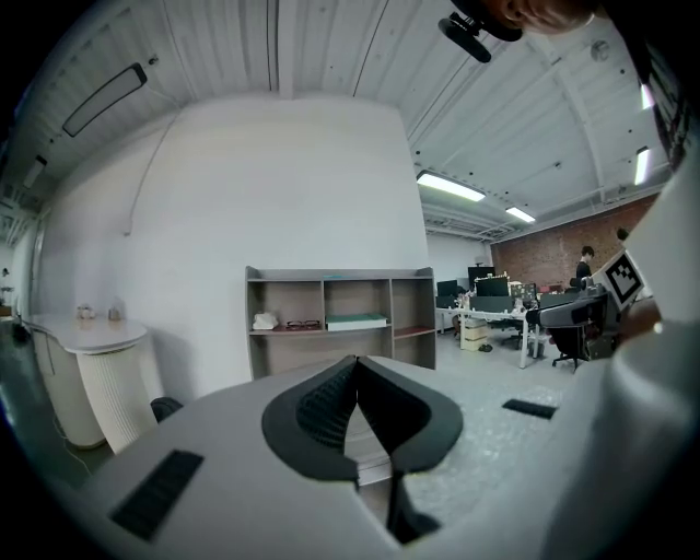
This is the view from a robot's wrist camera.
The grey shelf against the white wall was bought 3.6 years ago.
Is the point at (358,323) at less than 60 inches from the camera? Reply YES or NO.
YES
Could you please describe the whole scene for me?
This is a wide fisheye view of a bright indoor space, with a dark gripper in the foreground pointing toward a grey shelf against a white wall. A white counter with a ribbed base stands on the left, and on the right there is an office area with desks, monitors and a brick wall. Long lights hang from a white ceiling above.
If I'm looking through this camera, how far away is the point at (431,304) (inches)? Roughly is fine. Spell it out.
Thirty-one inches
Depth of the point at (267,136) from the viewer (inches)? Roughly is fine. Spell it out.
Thirty-one inches
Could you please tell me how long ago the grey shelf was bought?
The grey shelf was bought 3.6 years ago.
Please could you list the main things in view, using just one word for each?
Gripper, shelf, wall, counter, desks, monitors, chair, lights, ceiling, person
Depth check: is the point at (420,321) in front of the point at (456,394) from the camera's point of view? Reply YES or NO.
NO
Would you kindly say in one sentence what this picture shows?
It shows a gripper in front of a low grey shelf holding a few items, with an office work area in the background on the right.
